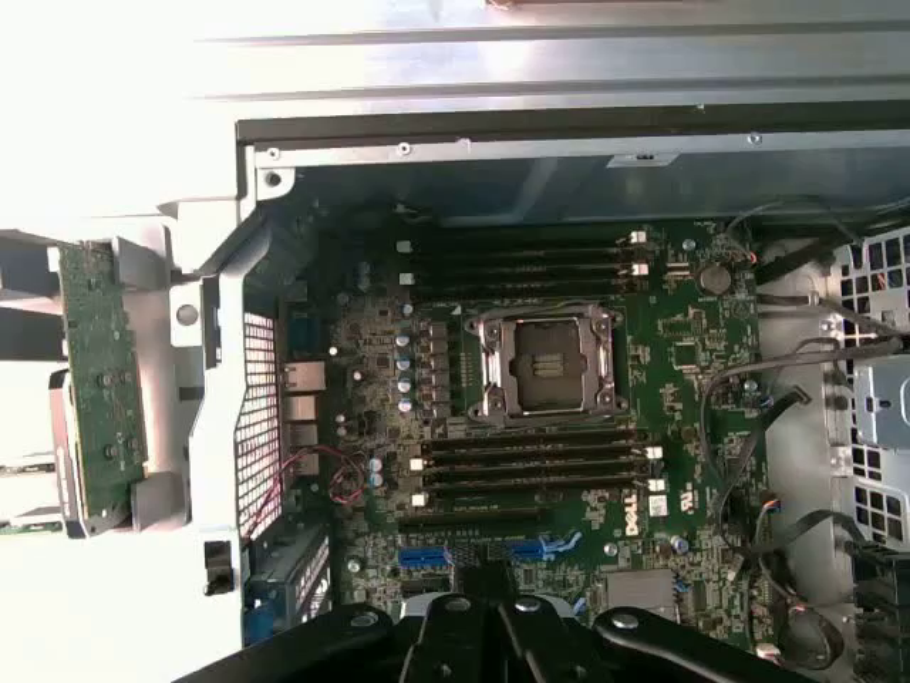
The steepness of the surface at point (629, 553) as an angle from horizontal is 0 degrees.
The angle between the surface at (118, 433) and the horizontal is 89 degrees.
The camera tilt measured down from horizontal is 86 degrees.
